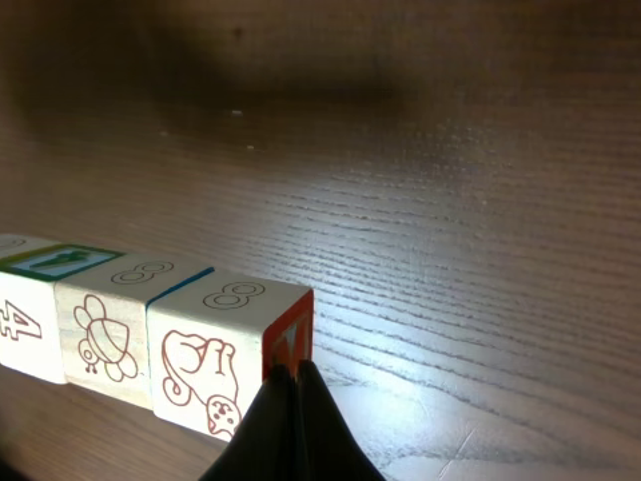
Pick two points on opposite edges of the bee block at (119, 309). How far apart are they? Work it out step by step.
Physical size ~ 4.2 cm
Opposite edges: (85, 387), (144, 253)
Size in pixels = sqrt((144 - 85)**2 + (387 - 253)**2) = 146 px
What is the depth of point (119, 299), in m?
0.108
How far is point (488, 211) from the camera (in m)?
0.173
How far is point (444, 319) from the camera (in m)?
0.191
